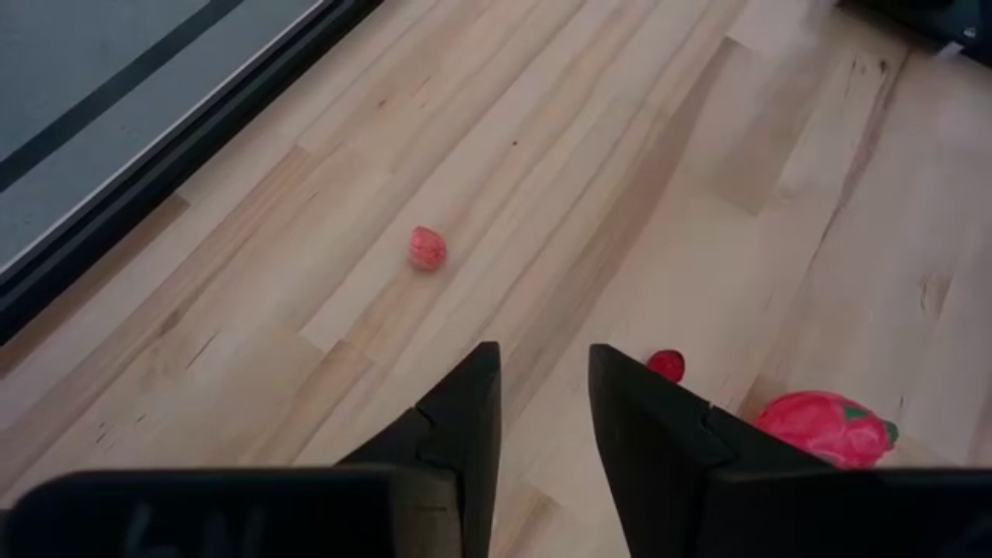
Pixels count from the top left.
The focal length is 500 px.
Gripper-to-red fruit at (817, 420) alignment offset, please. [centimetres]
right by 16.3 centimetres, then down by 10.7 centimetres

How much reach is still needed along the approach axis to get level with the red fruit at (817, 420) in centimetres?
13.3 centimetres

